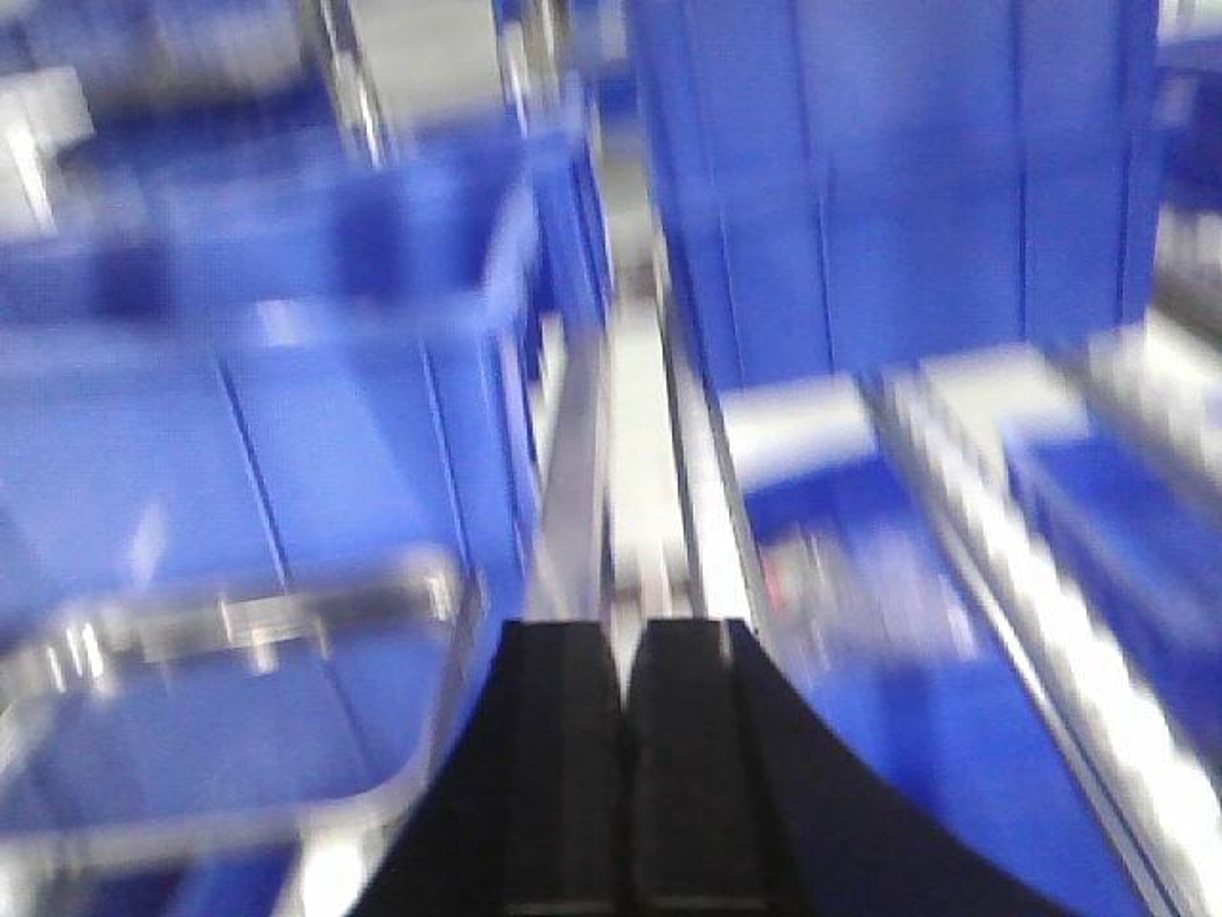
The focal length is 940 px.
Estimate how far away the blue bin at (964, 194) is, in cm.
64.2
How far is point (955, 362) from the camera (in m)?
0.714
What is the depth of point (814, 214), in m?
0.652
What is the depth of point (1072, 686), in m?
0.428
